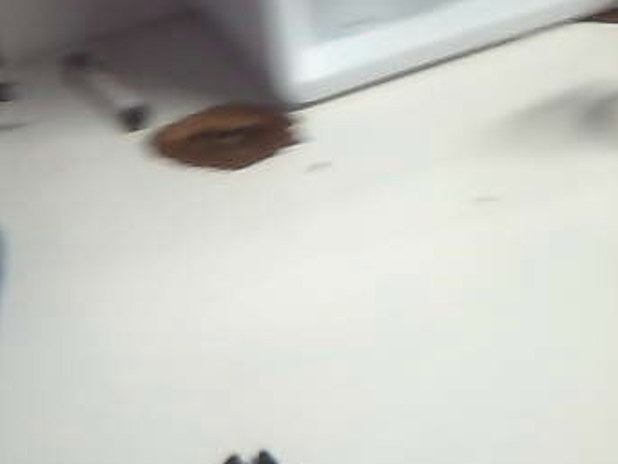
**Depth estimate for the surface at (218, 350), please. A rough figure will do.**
36 cm.

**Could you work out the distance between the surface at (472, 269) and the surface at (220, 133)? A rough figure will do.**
22 cm.

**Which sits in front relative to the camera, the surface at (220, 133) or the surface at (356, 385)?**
The surface at (356, 385).

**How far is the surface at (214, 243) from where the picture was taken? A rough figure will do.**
43 cm.

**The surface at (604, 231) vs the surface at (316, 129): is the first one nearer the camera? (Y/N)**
Y.

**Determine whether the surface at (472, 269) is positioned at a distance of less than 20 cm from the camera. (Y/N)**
N.

